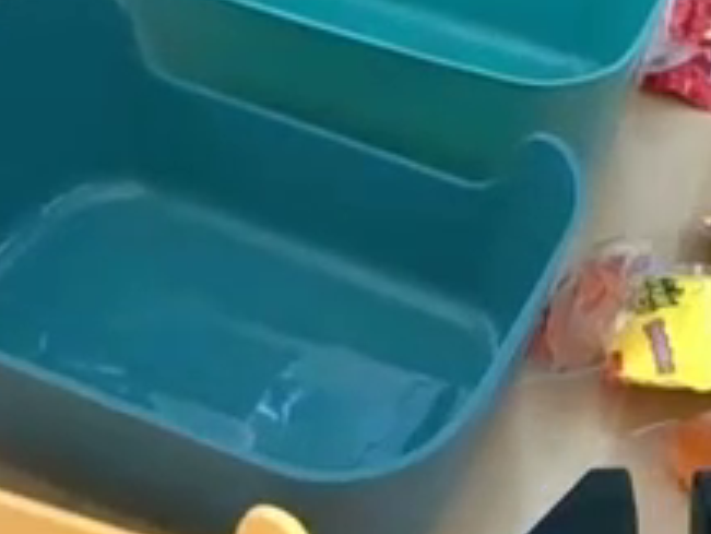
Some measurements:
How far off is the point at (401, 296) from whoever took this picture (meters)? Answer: 0.376 m
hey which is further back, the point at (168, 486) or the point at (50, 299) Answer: the point at (50, 299)
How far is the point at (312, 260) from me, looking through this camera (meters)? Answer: 0.389 m
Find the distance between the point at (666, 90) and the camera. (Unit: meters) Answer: 0.468 m
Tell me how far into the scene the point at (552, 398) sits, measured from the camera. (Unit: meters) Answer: 0.348 m
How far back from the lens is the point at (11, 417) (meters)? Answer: 0.291 m
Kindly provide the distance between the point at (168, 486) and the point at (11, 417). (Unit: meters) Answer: 0.047 m
